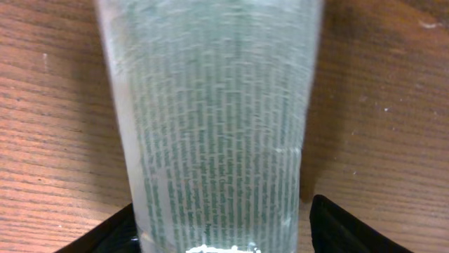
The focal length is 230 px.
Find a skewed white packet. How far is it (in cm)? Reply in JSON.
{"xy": [211, 59], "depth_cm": 7.1}
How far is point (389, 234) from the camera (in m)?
0.11
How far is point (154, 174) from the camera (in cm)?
7.6
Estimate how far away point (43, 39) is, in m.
0.08
